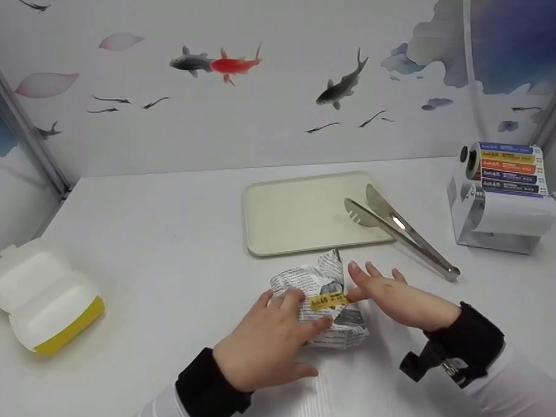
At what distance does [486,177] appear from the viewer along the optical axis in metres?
0.600

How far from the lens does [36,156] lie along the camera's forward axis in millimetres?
770

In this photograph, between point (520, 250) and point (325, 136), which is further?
point (325, 136)

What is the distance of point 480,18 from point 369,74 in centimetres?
21.7

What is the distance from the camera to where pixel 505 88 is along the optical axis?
28.54 inches

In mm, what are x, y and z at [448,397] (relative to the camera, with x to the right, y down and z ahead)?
(225, 250, 440)

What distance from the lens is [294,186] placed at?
0.776 m

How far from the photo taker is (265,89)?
721mm

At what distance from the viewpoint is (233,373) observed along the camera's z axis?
34.9cm

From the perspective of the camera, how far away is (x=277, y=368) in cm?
37.7

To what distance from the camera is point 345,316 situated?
0.486 meters

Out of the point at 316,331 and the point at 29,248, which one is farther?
the point at 29,248

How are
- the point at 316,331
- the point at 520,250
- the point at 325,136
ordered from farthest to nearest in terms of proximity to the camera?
the point at 325,136 > the point at 520,250 > the point at 316,331

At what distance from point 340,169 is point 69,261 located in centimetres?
62.2

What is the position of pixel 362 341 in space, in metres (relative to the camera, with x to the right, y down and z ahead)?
(0.122, 0.193, 0.481)

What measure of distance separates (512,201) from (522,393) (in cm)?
31.7

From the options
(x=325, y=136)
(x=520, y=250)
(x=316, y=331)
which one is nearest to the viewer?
(x=316, y=331)

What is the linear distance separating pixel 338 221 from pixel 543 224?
33.6 cm

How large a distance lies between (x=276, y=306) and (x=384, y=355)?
0.189 m

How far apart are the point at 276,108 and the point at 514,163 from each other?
0.477 m

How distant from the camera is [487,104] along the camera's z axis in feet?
2.471

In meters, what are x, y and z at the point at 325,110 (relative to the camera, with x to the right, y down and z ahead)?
(0.110, -0.224, 0.757)
